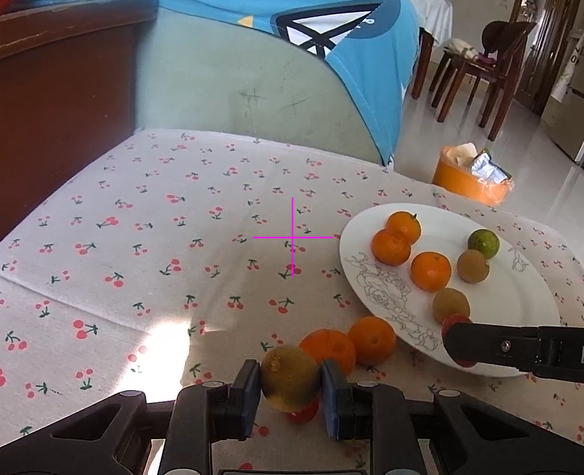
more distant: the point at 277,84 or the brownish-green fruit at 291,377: The point at 277,84
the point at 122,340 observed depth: 7.9 inches
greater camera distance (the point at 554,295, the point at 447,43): The point at 447,43
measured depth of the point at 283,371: 5.2 inches
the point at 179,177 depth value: 14.1 inches
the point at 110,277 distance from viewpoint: 9.3 inches
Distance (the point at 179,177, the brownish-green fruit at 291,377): 10.9 inches
